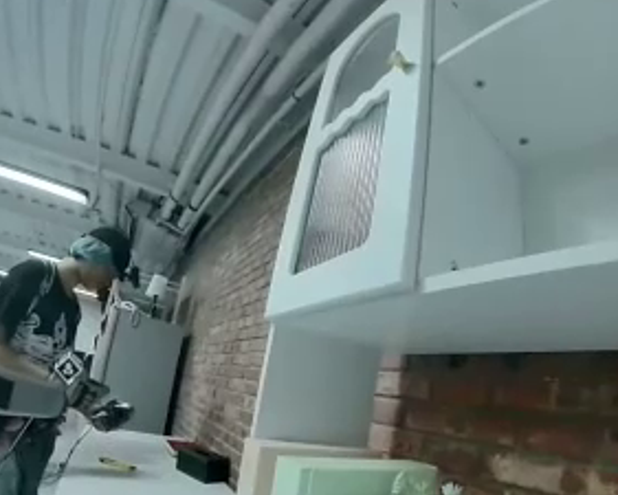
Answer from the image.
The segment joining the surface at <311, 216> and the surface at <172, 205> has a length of 2.65 m.
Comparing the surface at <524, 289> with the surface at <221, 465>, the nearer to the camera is the surface at <524, 289>.
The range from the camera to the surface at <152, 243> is 3.92 m.
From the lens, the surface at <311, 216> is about 0.54 m away.
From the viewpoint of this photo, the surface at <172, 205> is 2.89 m away.
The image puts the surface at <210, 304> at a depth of 2.20 m.
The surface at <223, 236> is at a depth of 2.56 m.
